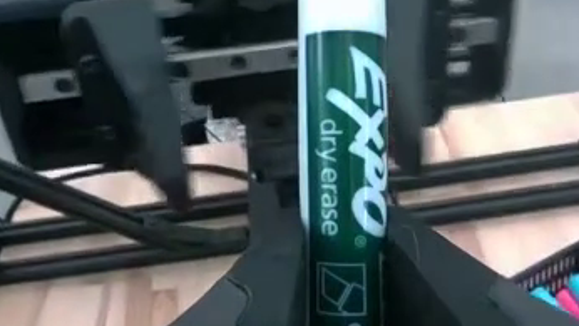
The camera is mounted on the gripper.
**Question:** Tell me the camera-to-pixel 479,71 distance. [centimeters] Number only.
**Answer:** 21.1

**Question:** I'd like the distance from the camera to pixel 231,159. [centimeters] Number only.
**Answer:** 68.6

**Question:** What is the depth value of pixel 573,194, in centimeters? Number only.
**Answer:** 57.7

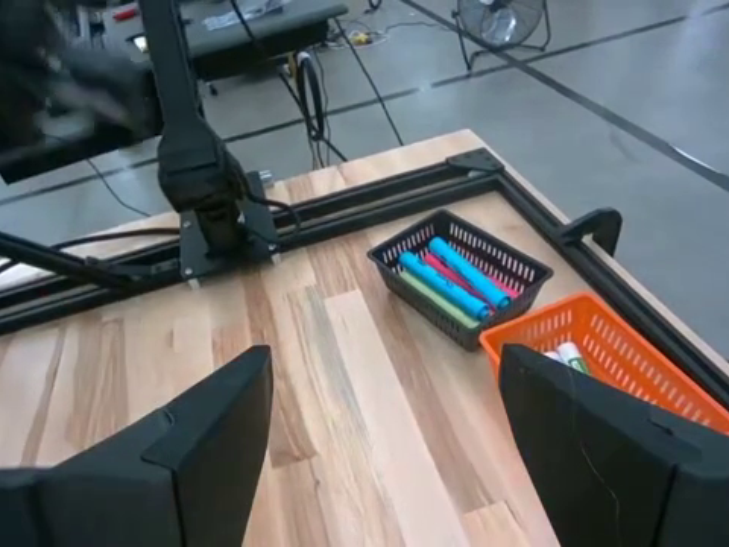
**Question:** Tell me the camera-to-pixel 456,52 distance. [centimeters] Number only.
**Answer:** 334.1

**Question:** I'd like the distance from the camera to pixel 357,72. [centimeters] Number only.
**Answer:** 333.3

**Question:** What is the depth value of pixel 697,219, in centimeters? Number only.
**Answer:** 185.1

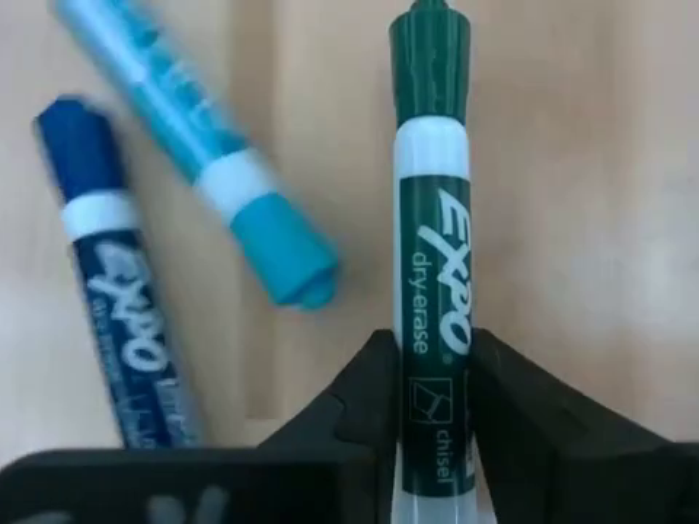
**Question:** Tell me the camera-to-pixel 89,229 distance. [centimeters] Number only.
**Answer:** 12.0

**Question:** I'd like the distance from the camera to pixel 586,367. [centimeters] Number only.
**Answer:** 10.9

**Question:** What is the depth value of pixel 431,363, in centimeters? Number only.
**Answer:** 8.8

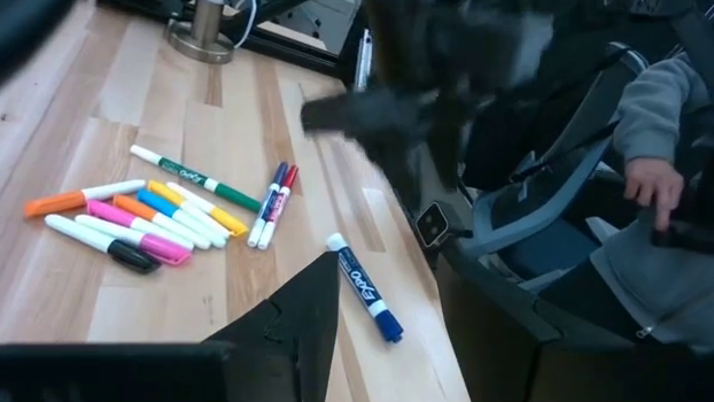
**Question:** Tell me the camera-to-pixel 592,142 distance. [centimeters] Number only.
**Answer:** 89.3

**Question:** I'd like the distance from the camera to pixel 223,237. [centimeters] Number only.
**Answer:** 33.0

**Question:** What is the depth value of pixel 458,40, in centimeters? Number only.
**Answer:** 22.8

